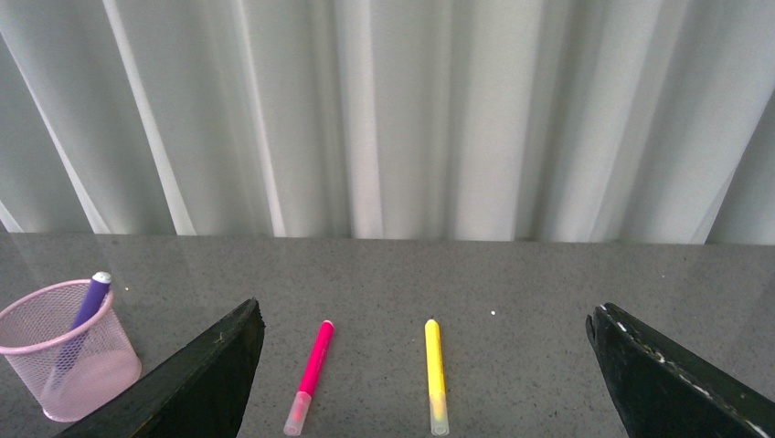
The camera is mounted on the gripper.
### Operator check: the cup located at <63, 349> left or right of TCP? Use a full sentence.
The cup located at <63, 349> is positioned to the gripper's left.

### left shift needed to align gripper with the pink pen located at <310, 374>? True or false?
True.

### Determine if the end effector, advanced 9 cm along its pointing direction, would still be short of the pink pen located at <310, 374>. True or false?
True.

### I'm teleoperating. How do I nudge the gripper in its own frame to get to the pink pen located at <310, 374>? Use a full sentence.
The gripper should go 8.8 cm to the left, 26.5 cm down and 19.5 cm forward.

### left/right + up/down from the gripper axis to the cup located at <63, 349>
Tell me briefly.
Shift 28.4 cm to the left and 19.3 cm down.

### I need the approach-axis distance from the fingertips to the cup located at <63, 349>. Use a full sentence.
The gripper's remaining advance to be level with the cup located at <63, 349> is 16.2 cm.

